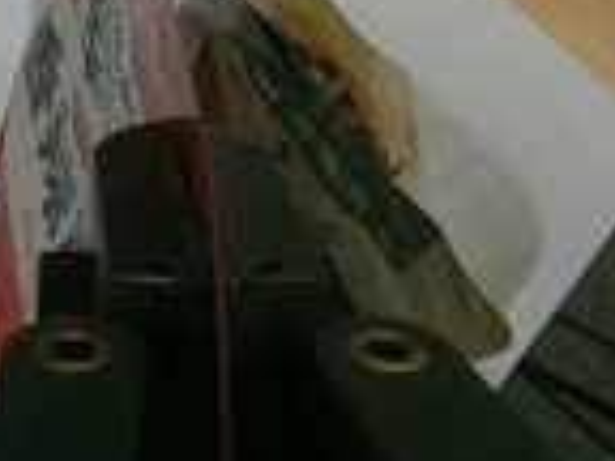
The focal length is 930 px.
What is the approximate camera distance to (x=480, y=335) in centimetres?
23.0

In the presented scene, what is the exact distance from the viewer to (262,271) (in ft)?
0.28

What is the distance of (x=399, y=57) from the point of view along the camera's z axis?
44.6 cm

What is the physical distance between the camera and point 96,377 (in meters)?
0.07

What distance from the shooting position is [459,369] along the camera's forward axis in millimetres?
73

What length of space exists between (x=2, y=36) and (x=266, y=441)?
337mm

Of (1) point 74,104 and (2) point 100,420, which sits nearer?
(2) point 100,420

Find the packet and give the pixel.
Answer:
(87, 57)

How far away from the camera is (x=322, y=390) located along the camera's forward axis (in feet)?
0.23

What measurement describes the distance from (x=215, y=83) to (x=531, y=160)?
0.22 meters

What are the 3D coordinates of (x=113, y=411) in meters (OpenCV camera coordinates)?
(-0.014, 0.013, 0.065)

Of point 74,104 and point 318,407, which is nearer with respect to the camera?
point 318,407

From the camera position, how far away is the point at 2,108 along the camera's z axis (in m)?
0.37

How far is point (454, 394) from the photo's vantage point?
2.76 inches

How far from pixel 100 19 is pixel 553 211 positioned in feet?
1.14

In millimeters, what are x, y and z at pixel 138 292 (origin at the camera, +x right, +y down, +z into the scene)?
(-15, 5, 81)

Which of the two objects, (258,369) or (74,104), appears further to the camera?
(74,104)

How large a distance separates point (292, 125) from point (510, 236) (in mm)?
114
